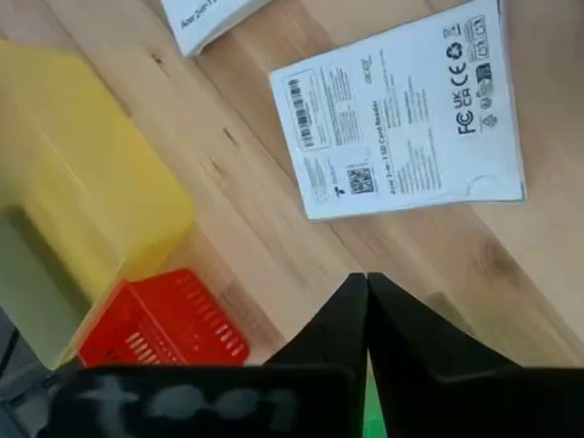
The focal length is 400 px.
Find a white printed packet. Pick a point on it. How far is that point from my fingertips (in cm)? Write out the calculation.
Where the fingertips would meet: at (368, 291), depth ≈ 11.0 cm
White printed packet: at (396, 104), depth ≈ 18.0 cm
Ahead = object depth − fingertip depth = 18.0 − 11.0 = 7.0 cm
Right of the fingertips ≈ 1.9 cm
Down from the fingertips ≈ -7.3 cm
Distance = √(ahead² + right² + down²) = √(7.0² + 1.9² + (-7.3)²) = 10.3 cm
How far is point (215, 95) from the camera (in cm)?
25.5
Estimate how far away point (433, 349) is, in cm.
6.5
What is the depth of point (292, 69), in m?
0.199
